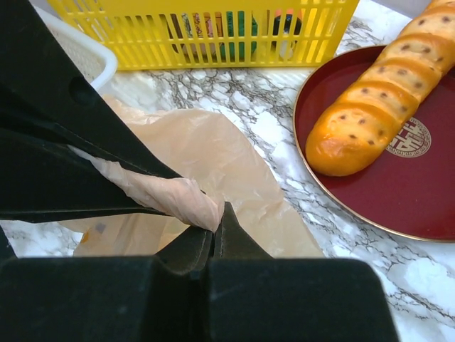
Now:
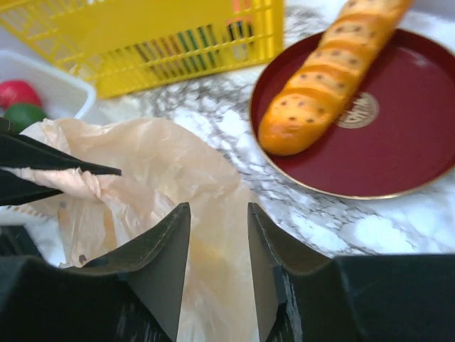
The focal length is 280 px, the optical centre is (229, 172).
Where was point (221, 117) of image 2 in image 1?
[255, 118]
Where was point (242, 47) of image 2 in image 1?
[290, 44]
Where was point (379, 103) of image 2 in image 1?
[431, 134]
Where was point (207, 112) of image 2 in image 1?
[239, 109]
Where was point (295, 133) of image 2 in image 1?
[353, 153]
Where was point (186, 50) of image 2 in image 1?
[229, 34]
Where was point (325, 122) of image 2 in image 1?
[383, 146]
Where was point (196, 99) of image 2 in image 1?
[226, 92]
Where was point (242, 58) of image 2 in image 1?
[287, 57]
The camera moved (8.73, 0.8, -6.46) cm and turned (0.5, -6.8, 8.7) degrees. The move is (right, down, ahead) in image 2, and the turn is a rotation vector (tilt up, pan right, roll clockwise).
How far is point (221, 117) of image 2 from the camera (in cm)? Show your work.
Match in image 1: (255, 118)
Lens distortion: small
With the camera's turn undone = (255, 118) rotated by (-0.5, 6.8, -8.7) degrees = (280, 114)
Parallax in x = 280 − 221 = 59 px
Pixels from centre = 280 − 229 = 51 px
Depth = (focal length × move right − pixels from centre × move ahead) / parallax = (280 × 8.73 − 51 × (-6.46)) / 59 = (2444.4 − (-329.46)) / 59 = 2773.86 / 59 = 47.0 cm
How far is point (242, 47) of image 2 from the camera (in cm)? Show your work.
Match in image 1: (290, 44)
Lens distortion: small
With the camera's turn undone = (290, 44) rotated by (-0.5, 6.8, -8.7) degrees = (305, 33)
Parallax in x = 305 − 242 = 63 px
Pixels from centre = 305 − 229 = 76 px
Depth = (focal length × move right − pixels from centre × move ahead) / parallax = (280 × 8.73 − 76 × (-6.46)) / 63 = (2444.4 − (-490.96)) / 63 = 2935.36 / 63 = 46.6 cm
